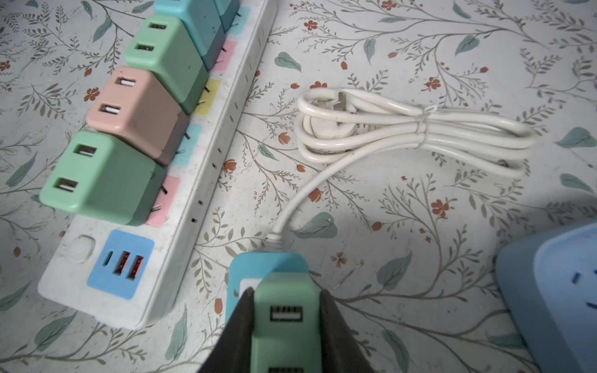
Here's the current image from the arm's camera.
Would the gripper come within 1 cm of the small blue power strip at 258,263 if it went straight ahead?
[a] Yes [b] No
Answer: b
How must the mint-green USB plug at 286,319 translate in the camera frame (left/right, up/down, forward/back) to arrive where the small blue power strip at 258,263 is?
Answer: 1.7 cm left, 0.2 cm up, 5.0 cm forward
